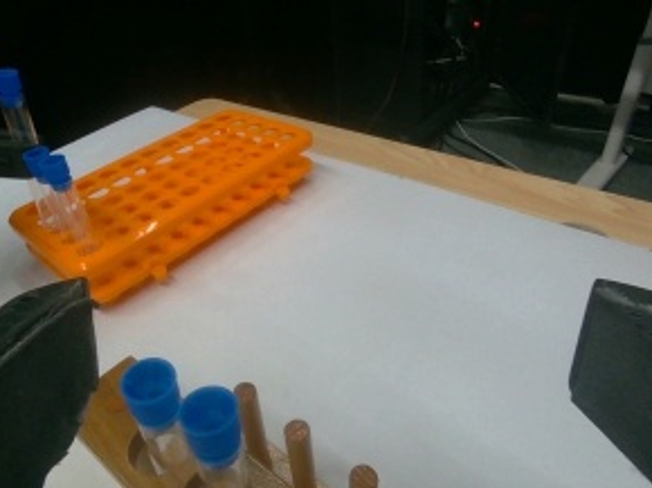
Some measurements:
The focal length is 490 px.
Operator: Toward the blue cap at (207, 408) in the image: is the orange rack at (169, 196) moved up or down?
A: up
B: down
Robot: B
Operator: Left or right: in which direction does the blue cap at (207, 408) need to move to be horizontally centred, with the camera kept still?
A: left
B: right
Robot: B
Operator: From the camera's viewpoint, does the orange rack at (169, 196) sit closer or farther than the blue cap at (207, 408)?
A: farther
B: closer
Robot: A
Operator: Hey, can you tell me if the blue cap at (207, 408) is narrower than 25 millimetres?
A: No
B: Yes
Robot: B
